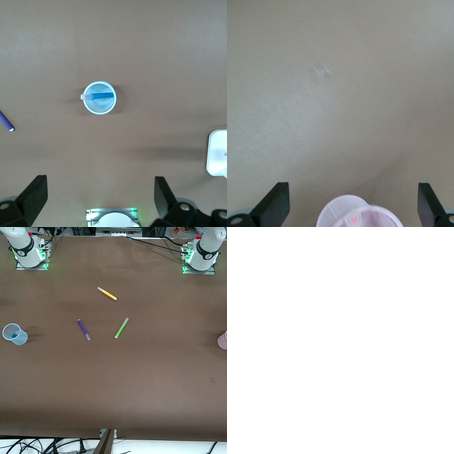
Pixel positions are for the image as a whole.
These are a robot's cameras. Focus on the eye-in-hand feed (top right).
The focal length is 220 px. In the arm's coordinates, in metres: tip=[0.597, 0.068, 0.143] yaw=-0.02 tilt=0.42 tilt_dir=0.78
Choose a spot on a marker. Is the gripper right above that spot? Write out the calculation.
Marker: pixel (353, 223)
Where the gripper would land: (330, 171)
Error right in the image: about 0.019 m
Error up in the image: about -0.052 m
Image right, in the arm's axes = (cos(yaw), sin(yaw)) = (cos(-0.02), sin(-0.02)) = (1.000, -0.020)
Image up, in the arm's axes = (-sin(yaw), cos(yaw)) = (0.020, 1.000)
Move = error right * image right + error up * image up = 0.019 * (1.000, -0.020) + (-0.052) * (0.020, 1.000) = (0.018, -0.052) m
Target = tip + move = (0.597, 0.068) + (0.018, -0.052) = (0.615, 0.016) m
Distance to move = sqrt(0.018^2 + (-0.052)^2) = 0.055 m
Lined up (within 0.02 m)? 0.055 >= 0.02, so no
